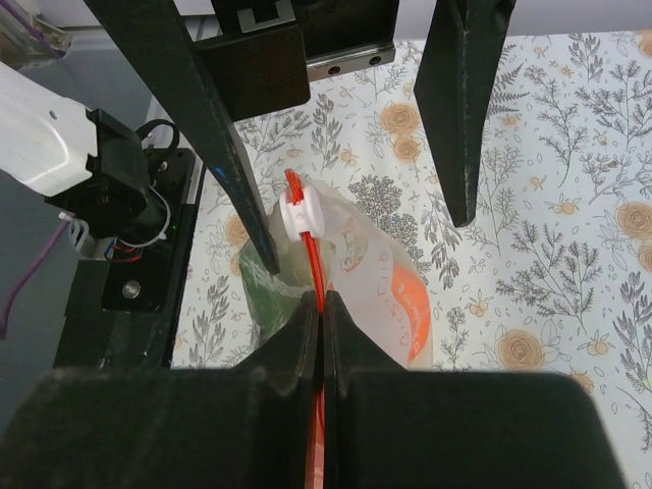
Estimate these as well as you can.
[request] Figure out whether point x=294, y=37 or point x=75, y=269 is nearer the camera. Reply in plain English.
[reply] Closer: point x=294, y=37
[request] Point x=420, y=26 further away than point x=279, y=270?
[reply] Yes
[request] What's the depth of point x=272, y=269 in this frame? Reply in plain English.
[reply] Depth: 16.6 cm.
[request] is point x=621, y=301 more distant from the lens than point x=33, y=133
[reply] Yes
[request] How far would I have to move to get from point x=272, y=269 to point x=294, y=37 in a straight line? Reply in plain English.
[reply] Best guess: 9.2 cm.
